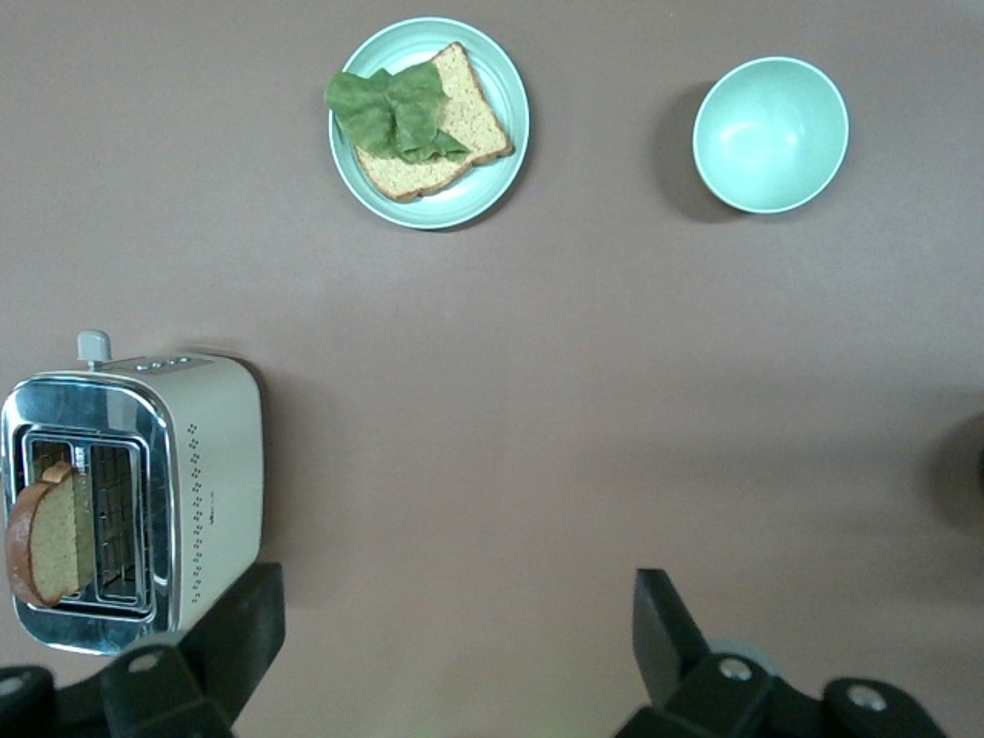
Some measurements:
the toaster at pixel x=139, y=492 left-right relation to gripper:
Left
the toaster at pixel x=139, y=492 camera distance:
495 mm
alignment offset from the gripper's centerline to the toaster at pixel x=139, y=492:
290 mm left and 65 mm down
